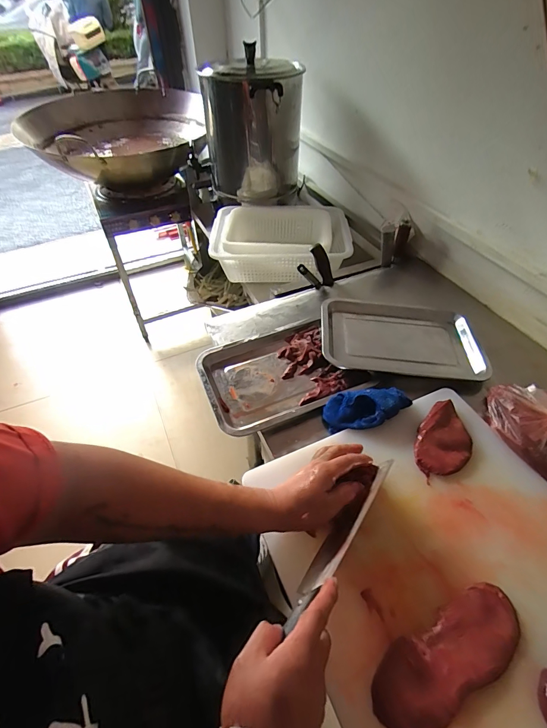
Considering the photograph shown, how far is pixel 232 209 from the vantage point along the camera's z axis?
108.7 cm

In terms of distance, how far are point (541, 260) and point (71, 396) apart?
2.04m

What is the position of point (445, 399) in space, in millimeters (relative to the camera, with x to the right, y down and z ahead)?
(288, 59, 611)

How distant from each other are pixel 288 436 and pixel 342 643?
0.939 feet

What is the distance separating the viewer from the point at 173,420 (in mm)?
1595

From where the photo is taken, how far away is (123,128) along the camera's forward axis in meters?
1.66

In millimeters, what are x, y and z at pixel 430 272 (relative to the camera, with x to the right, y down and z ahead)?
(402, -235, 930)

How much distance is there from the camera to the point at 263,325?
769 mm

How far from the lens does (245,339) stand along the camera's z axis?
730 millimetres

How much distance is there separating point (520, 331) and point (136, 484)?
80.4cm

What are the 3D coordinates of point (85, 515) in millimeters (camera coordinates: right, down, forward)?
(-180, 146, 350)

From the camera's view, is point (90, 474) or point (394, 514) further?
point (394, 514)

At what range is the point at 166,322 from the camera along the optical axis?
1.80m

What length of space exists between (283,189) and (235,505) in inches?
39.54

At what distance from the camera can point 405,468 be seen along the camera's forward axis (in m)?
0.54

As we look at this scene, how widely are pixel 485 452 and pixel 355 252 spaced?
0.61 metres

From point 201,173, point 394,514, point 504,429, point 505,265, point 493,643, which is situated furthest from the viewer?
point 201,173

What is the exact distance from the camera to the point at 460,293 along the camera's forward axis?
0.88 metres

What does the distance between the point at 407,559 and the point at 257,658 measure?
0.759 feet

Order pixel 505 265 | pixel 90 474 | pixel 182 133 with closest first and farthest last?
pixel 90 474 < pixel 505 265 < pixel 182 133

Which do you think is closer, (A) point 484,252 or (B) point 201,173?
(A) point 484,252

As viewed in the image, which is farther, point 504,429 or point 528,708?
point 504,429

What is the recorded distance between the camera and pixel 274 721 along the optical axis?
27.8 cm
